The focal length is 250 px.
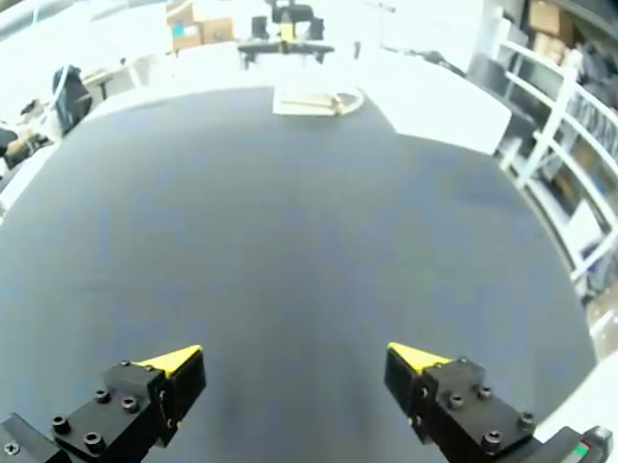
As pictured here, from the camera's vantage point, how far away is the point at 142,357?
177mm

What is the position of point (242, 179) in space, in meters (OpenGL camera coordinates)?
(-0.094, 0.076, -0.348)

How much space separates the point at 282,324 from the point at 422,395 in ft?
0.535

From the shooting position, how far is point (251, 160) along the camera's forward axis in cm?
38.2

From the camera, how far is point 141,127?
467 millimetres

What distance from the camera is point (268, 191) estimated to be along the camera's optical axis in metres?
0.336

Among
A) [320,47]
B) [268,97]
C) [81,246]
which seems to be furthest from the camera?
[320,47]

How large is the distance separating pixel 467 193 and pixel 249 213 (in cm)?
37.8

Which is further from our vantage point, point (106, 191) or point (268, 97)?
point (268, 97)

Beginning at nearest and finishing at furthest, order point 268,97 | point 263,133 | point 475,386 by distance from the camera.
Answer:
1. point 475,386
2. point 263,133
3. point 268,97

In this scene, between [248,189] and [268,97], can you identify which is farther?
[268,97]

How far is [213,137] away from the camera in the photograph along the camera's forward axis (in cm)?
42.8

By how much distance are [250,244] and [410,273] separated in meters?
0.183

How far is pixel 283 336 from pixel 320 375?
4.9 cm

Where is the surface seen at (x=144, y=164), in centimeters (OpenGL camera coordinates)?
(-28.4, 12.5, -36.7)

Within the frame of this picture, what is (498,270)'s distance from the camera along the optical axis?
11.37 inches

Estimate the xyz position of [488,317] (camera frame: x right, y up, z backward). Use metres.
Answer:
(0.222, -0.097, -0.240)

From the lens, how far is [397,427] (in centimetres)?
16.2

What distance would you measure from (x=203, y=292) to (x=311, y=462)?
189 millimetres

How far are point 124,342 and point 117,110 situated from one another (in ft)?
2.569

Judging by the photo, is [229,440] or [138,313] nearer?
[229,440]

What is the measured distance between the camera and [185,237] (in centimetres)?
27.3

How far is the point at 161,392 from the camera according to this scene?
0.204 ft
